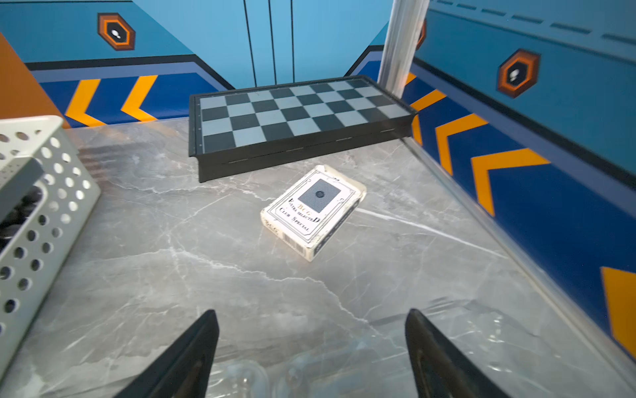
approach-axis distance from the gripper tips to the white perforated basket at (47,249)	8 centimeters.
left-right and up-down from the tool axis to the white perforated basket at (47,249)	22 centimeters to the left, 3 centimeters down.
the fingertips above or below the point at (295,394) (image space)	Above.
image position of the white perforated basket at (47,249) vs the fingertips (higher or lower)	Higher.
